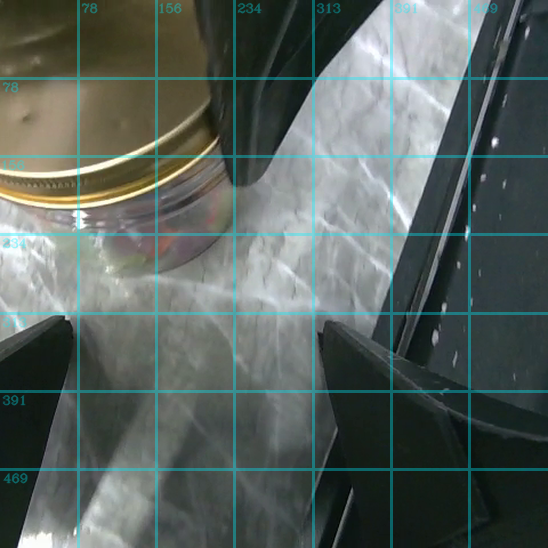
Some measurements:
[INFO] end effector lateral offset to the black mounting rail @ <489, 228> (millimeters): 107 right
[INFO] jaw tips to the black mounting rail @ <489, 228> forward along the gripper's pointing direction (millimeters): 38
